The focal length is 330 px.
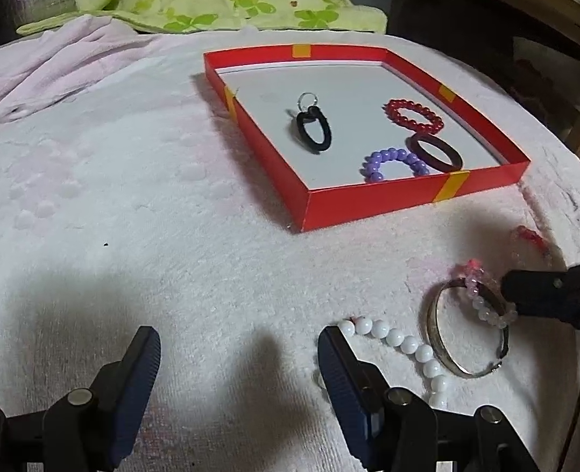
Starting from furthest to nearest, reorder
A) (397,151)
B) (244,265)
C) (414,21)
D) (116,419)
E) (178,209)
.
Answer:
1. (414,21)
2. (397,151)
3. (178,209)
4. (244,265)
5. (116,419)

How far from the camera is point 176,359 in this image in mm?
145

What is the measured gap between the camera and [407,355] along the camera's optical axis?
159 mm

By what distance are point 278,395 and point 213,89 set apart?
309 mm

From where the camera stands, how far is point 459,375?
0.152 meters

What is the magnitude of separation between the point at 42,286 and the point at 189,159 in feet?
0.474

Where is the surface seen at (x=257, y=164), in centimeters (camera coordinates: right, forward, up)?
(-2.3, 24.6, 5.5)

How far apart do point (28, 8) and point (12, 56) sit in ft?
1.569

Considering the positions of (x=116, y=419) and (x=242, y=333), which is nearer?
(x=116, y=419)

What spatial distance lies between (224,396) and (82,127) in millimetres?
285

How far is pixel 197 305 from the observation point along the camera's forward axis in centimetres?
16.6

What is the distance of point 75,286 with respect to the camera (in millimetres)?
161

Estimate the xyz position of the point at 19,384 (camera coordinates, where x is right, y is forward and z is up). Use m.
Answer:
(-0.138, 0.115, -0.079)

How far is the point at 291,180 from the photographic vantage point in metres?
0.192

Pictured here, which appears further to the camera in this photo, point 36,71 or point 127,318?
point 36,71

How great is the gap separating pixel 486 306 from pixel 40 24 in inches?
31.91

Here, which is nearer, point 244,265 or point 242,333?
point 242,333

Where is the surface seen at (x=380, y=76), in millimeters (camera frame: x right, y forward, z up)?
(127, 392, 210)

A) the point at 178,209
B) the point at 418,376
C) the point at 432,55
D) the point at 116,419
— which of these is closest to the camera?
the point at 116,419

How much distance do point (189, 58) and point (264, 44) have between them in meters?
0.127

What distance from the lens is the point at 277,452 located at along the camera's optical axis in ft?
0.403

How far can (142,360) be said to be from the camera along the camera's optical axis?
0.301ft

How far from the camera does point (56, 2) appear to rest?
0.542 metres
